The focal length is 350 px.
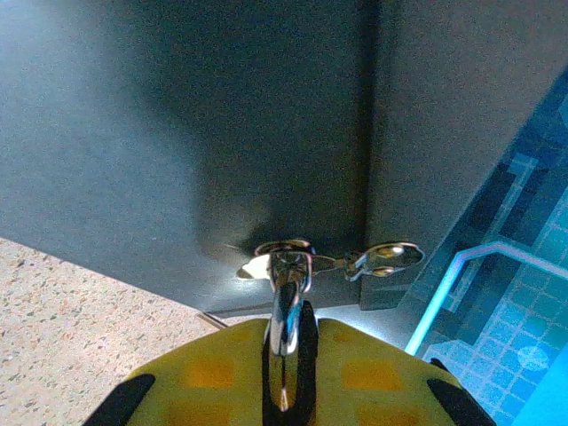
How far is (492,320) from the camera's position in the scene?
59.9cm

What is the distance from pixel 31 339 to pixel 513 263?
66.2cm

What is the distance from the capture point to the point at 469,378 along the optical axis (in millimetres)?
608

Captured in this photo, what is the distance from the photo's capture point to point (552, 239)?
556mm

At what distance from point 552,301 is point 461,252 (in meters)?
0.15

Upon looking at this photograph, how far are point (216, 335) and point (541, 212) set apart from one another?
2.139 ft

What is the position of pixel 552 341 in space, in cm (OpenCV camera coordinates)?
(44.1, 21.2, 56.2)

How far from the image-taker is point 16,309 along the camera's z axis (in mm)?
143

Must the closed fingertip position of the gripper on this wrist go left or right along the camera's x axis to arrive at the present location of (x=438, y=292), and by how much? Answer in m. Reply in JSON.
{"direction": "right", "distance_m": 0.285}

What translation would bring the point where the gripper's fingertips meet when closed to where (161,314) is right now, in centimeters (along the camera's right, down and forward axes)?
(-8.7, 3.7, 14.7)

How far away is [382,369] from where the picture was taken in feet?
0.22

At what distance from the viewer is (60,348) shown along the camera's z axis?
17.3 centimetres

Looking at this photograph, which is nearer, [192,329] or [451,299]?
[192,329]

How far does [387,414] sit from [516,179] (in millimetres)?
644

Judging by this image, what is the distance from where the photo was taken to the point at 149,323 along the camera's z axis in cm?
23.3

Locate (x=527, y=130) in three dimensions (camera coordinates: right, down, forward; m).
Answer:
(0.402, -0.135, 0.564)

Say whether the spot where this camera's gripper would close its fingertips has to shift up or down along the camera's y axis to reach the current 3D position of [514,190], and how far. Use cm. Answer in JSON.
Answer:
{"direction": "up", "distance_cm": 7.2}

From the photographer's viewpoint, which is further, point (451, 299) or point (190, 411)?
point (451, 299)

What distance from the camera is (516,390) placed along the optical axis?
22.72 inches

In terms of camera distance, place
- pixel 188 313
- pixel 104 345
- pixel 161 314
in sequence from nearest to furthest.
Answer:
1. pixel 104 345
2. pixel 161 314
3. pixel 188 313

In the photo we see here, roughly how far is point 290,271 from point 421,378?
3.1 cm

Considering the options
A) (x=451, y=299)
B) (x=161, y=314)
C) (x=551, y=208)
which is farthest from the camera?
(x=451, y=299)

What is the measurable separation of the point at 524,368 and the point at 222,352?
0.70 m

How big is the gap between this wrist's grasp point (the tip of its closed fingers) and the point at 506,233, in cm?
62.0

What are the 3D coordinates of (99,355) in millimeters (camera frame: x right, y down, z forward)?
(-108, 84, 201)

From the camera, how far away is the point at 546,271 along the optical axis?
563 mm

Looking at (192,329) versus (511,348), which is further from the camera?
(511,348)
